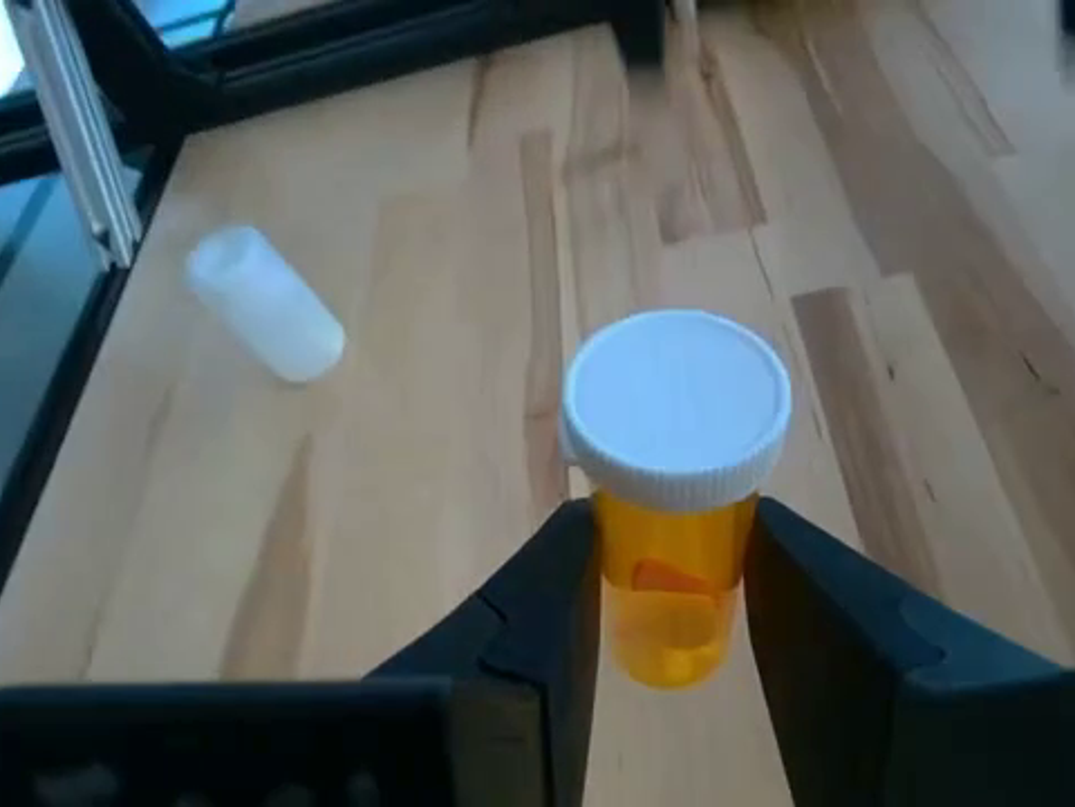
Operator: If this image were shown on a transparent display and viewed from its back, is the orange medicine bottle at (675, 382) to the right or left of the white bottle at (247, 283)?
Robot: left
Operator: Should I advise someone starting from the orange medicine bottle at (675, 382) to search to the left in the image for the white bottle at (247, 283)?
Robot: yes
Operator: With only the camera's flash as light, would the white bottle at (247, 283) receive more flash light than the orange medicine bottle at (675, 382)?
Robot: no
